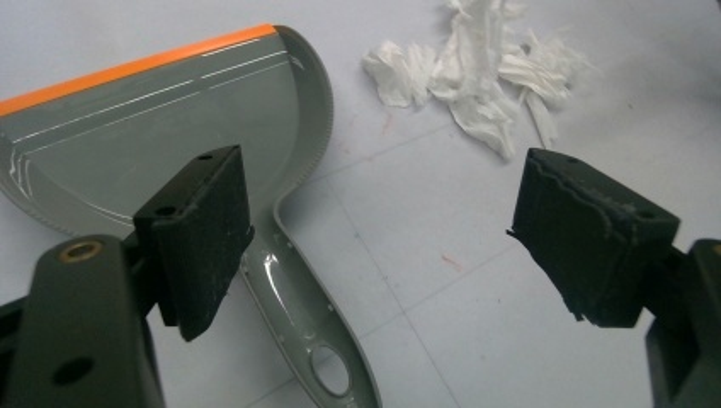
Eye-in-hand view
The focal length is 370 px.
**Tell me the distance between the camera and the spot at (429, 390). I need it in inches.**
Maybe 7.2 in.

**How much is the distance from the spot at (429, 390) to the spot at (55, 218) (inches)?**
About 8.3 in, straight-line.

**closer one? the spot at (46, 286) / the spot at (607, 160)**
The spot at (46, 286) is nearer the lens.

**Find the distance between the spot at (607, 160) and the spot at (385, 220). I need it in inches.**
Just about 7.0 in.

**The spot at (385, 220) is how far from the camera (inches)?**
Around 8.6 in.

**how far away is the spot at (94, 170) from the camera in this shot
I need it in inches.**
That's 8.0 in.

